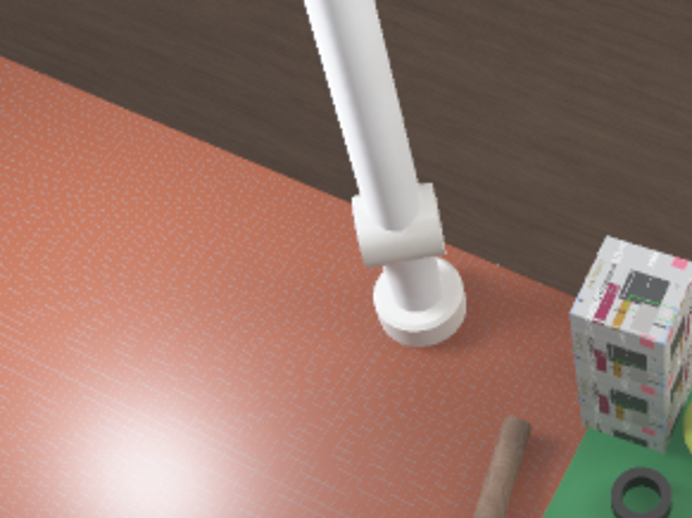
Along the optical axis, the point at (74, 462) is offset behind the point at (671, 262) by 0.22 meters.
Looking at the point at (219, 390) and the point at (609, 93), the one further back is the point at (609, 93).
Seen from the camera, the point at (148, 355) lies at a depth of 1.32 meters.
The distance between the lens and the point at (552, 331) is 1.25 meters.
